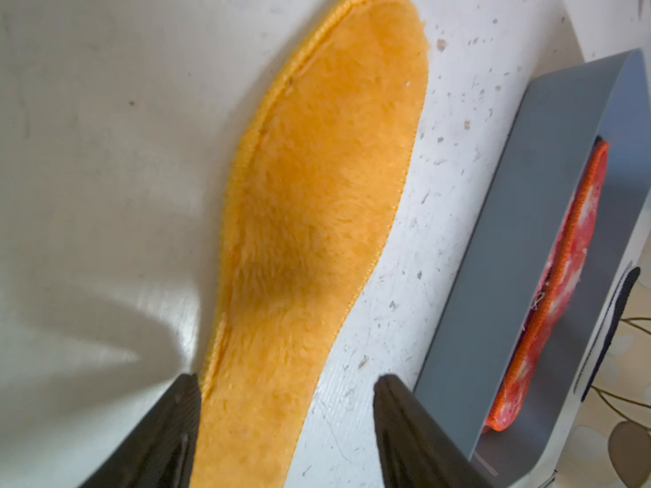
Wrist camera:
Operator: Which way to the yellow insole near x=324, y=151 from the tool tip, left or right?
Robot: Right.
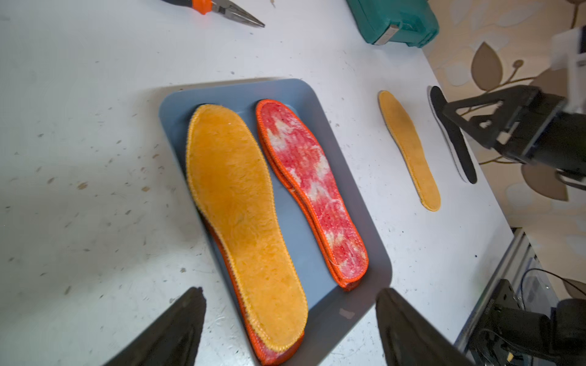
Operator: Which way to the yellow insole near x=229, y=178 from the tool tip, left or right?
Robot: Left.
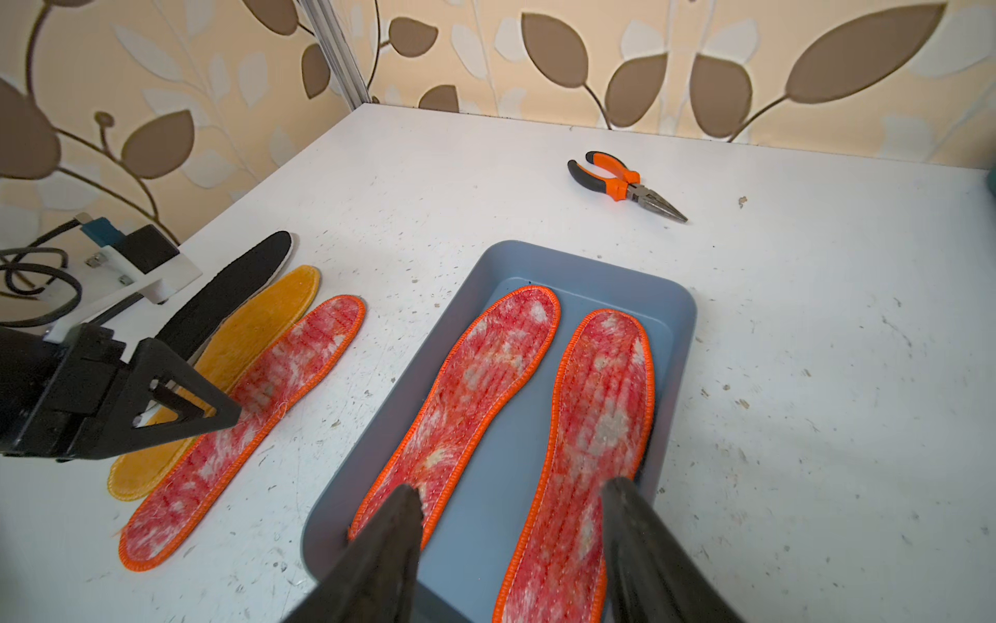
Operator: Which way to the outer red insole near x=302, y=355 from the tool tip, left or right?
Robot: Left.
